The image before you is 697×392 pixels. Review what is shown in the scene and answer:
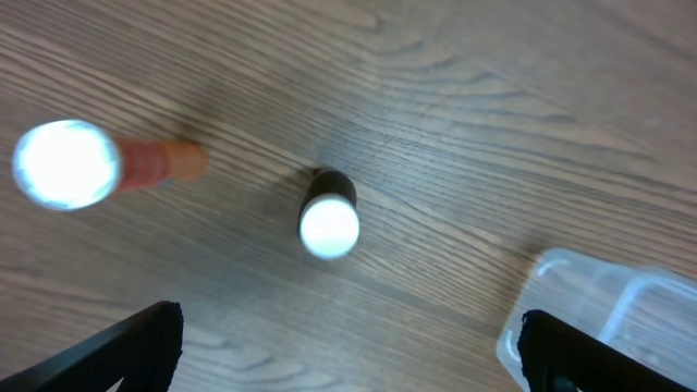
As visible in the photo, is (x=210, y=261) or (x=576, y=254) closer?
(x=210, y=261)

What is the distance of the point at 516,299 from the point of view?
0.308 metres

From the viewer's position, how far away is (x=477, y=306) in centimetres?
30.5

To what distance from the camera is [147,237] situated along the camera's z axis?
272mm

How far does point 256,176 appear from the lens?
10.85 inches

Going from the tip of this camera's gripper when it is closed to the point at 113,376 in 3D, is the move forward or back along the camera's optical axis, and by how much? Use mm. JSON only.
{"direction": "back", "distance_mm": 26}

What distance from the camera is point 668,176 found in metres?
0.310

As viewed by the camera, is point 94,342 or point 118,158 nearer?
point 94,342

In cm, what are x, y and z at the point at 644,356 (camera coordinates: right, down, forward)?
(27.3, 14.9, 32.6)

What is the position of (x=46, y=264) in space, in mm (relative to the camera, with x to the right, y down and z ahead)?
(-232, 51, 267)

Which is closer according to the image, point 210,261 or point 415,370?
point 210,261

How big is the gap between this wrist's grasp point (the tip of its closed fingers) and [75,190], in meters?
0.121

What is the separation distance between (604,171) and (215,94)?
330 millimetres

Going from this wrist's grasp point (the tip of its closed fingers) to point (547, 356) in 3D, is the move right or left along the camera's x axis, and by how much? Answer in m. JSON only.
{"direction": "right", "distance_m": 0.047}

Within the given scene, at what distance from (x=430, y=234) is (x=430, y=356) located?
108mm

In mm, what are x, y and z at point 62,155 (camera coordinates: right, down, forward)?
(-111, -16, 134)

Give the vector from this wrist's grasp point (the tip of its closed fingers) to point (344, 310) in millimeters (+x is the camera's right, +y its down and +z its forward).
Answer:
(-4, 61, 198)

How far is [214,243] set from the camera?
0.278m

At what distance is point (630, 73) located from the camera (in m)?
0.297

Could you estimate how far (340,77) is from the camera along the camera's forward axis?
274 millimetres

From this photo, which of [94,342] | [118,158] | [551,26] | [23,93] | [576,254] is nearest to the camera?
[94,342]

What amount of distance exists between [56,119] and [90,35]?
6.6 centimetres

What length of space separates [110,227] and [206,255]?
7.5 centimetres

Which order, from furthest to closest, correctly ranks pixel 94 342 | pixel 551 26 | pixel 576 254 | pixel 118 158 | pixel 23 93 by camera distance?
pixel 576 254
pixel 551 26
pixel 23 93
pixel 118 158
pixel 94 342

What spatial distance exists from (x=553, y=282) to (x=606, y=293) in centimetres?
5.4

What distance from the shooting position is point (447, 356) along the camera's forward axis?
30.7cm

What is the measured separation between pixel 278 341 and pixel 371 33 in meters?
0.258
